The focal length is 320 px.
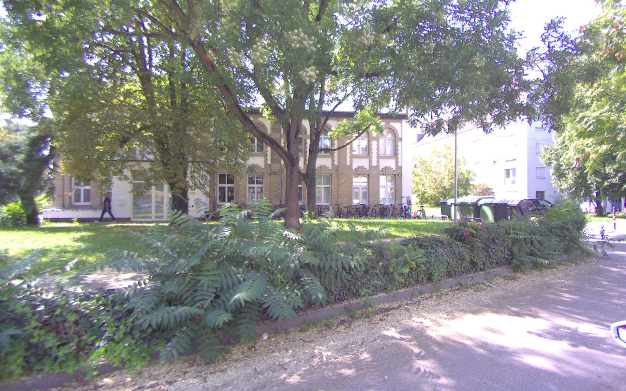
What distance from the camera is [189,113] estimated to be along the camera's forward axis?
11.3 metres

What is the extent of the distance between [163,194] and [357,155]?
45.3 ft

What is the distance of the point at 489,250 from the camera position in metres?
6.19

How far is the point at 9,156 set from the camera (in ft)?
50.5

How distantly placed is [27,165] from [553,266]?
20.2 metres

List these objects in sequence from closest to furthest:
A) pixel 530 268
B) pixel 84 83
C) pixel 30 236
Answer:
pixel 84 83 → pixel 530 268 → pixel 30 236

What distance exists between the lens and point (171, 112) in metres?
10.9

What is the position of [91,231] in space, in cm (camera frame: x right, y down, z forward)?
(-801, 115, 1150)

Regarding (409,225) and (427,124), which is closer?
(427,124)

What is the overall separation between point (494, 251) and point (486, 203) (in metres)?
11.1

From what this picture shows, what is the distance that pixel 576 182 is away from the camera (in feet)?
88.0

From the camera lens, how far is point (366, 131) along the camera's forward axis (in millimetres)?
24801

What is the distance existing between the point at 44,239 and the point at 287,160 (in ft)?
23.8

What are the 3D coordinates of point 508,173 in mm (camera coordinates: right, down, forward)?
(26968, -3245, 44908)

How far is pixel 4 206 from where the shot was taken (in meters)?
16.4

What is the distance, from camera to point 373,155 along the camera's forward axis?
80.5ft

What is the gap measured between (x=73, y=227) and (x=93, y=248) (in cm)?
663

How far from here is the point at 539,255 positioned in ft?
22.5

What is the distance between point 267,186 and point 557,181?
1032 inches

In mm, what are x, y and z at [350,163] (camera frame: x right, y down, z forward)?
(2715, -2502, 24380)

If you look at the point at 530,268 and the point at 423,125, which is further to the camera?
the point at 423,125

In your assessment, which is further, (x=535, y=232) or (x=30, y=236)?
(x=30, y=236)

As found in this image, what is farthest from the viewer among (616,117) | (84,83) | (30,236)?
(616,117)
